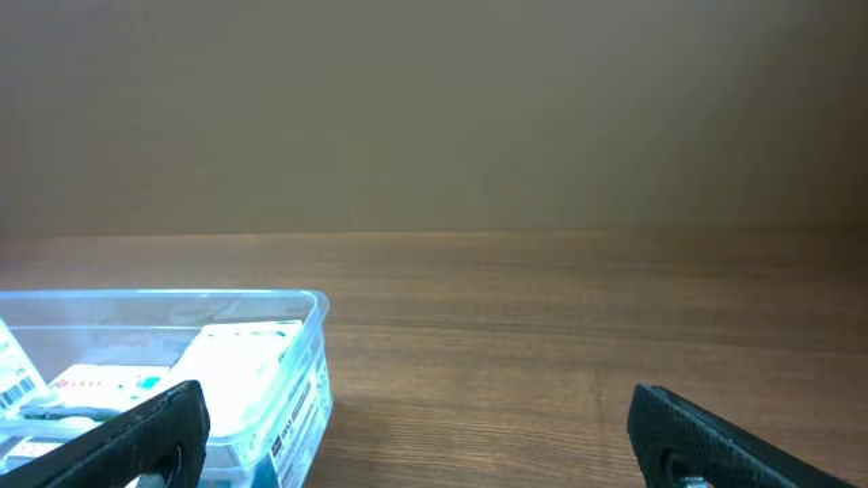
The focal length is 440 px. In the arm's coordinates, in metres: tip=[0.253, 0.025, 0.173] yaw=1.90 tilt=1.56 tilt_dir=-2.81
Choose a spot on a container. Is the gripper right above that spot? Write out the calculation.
Container: at (315, 355)
Where the gripper would land: below the image
Offset right in the image ≈ -0.088 m
Offset up in the image ≈ 0.164 m
Image right, in the arm's axes = (cos(yaw), sin(yaw)) = (cos(1.90), sin(1.90)) = (-0.323, 0.946)
Image up, in the arm's axes = (-sin(yaw), cos(yaw)) = (-0.946, -0.323)
Move = offset right × image right + offset up × image up = -0.088 × (-0.323, 0.946) + 0.164 × (-0.946, -0.323) = (-0.127, -0.136) m
Goal = tip + move = (0.253, 0.025) + (-0.127, -0.136) = (0.126, -0.111) m
Length of the move = √((-0.127)² + (-0.136)²) = 0.186 m
Lined up (within 0.02 m)? 0.186 ≥ 0.02, so no
